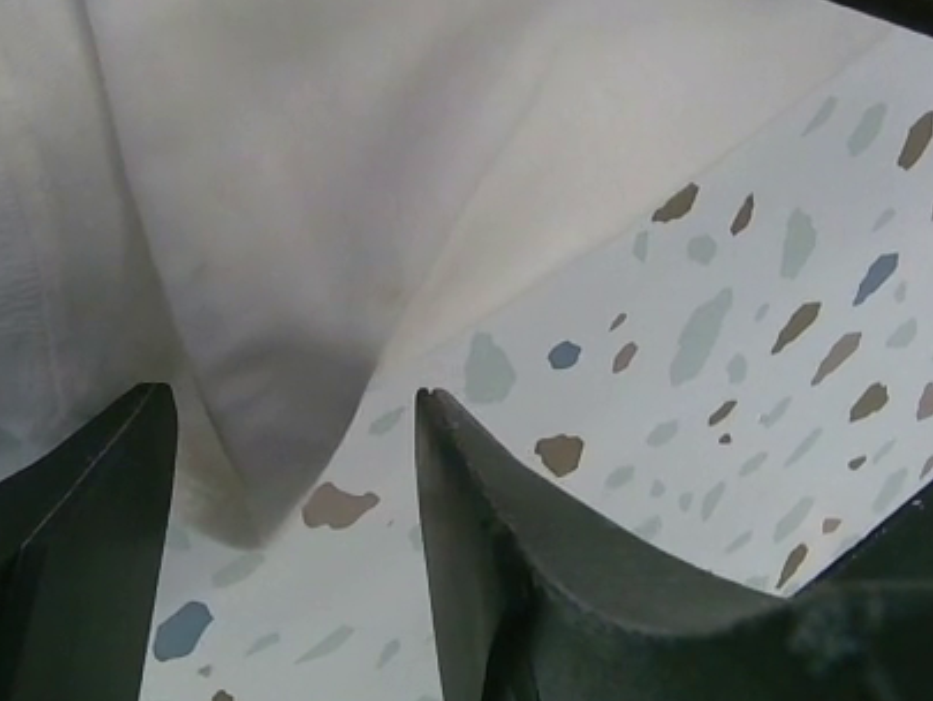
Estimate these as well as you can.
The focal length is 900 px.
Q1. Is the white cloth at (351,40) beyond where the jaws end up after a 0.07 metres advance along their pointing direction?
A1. no

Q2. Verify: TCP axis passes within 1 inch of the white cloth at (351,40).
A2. no

